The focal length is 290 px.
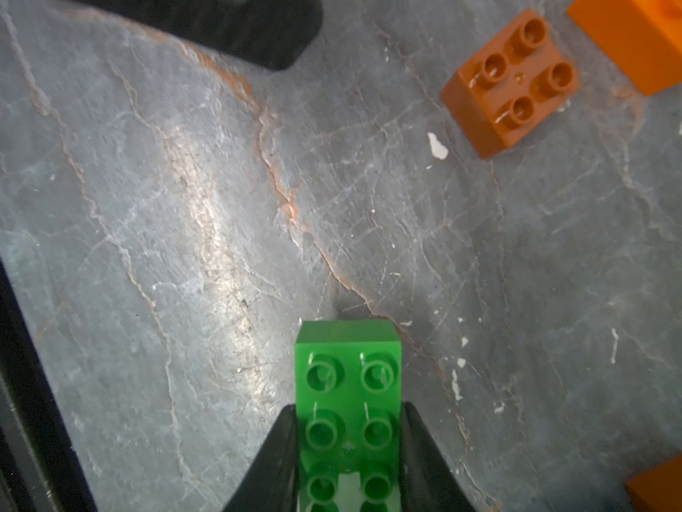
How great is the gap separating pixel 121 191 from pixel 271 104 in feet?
0.231

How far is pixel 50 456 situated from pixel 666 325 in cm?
28.4

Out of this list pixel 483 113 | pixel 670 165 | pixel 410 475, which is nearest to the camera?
pixel 410 475

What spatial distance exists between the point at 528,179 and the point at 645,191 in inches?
2.04

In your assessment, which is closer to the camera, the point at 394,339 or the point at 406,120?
the point at 394,339

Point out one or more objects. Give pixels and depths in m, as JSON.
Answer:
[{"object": "green brick", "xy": [346, 368], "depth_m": 0.082}]

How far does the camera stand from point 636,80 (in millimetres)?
115

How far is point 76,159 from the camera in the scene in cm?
11.9

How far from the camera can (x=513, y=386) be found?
12.9cm

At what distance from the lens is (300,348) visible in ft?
0.272

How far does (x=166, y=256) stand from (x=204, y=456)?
8.6cm

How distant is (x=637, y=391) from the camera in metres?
0.130

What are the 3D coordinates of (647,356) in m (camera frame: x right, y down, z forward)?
(0.140, 0.043, 0.128)

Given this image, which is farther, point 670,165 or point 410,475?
point 670,165

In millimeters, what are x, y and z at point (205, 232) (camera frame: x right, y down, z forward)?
(-57, -9, 121)

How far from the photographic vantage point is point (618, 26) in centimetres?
10.6

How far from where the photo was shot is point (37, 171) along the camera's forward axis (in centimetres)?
11.9

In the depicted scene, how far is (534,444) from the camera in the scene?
0.433 feet
